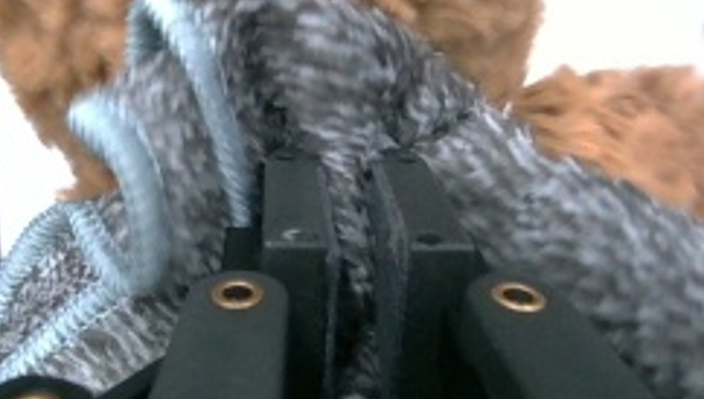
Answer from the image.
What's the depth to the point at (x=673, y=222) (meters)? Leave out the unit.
0.096
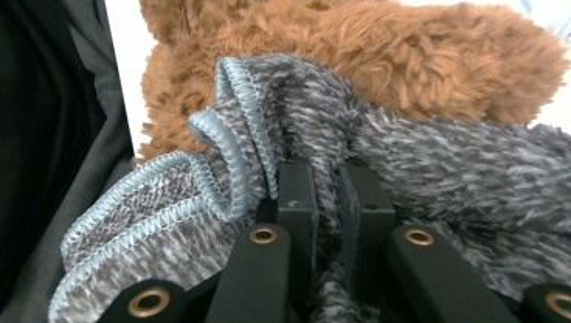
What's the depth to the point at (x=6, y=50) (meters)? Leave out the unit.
0.278
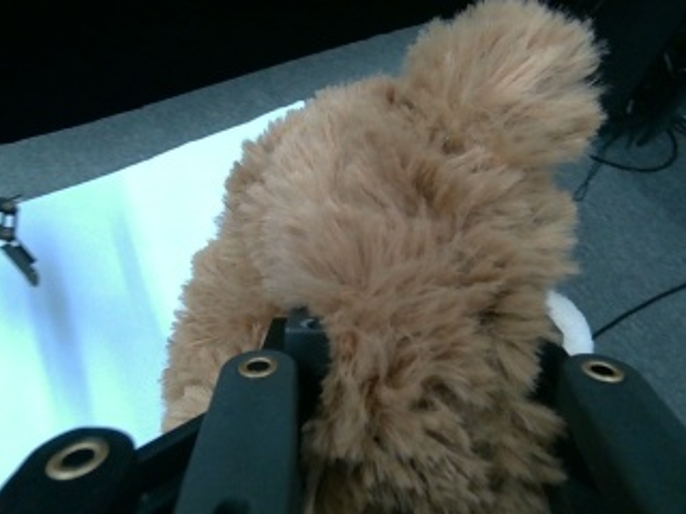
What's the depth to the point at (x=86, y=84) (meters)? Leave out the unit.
1.187
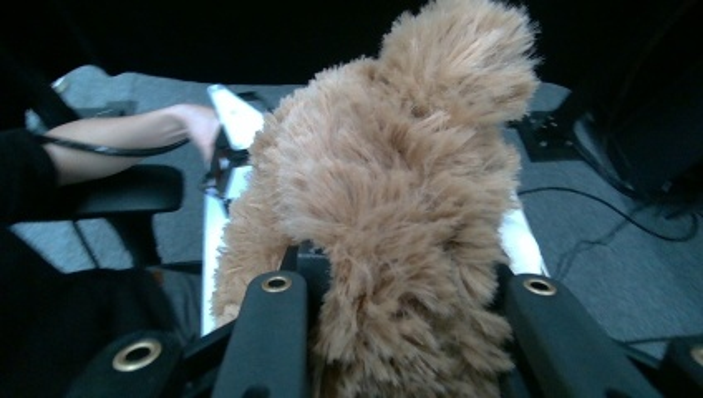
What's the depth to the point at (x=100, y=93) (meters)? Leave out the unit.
1.545
